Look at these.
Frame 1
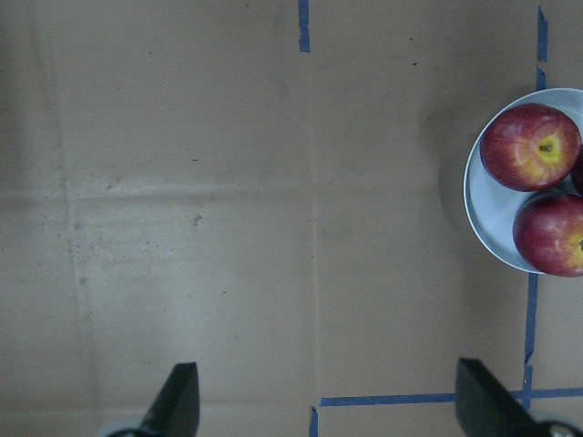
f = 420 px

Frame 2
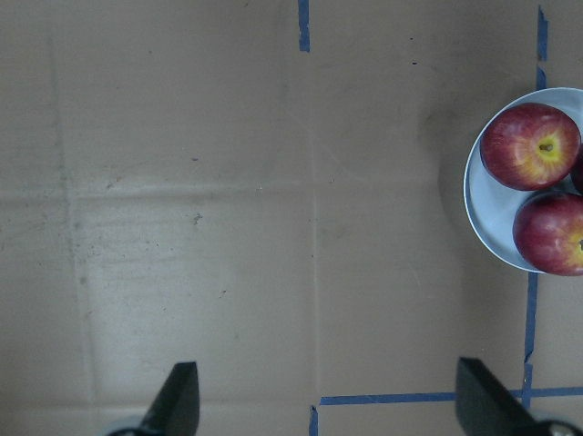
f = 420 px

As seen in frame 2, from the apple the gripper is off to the left.
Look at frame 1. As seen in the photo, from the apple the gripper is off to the left.
